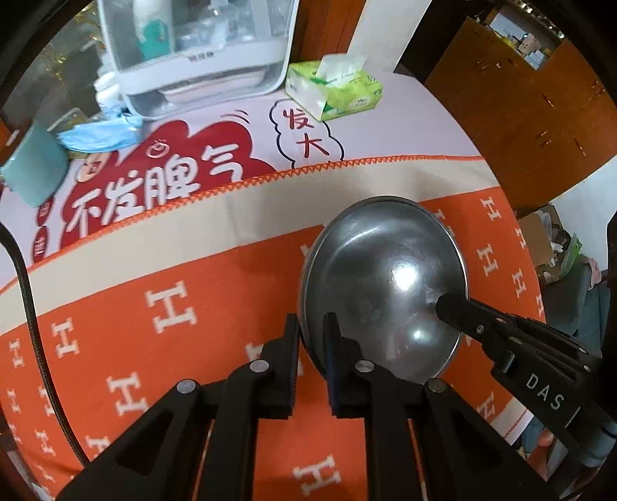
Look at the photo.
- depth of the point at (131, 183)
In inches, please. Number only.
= 9.2
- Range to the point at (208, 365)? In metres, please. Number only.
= 0.198
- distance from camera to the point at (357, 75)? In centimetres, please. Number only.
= 28.7
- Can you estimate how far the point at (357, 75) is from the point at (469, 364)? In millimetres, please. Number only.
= 463
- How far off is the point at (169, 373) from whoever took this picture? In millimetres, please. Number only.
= 187
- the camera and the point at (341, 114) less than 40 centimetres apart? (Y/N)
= Y
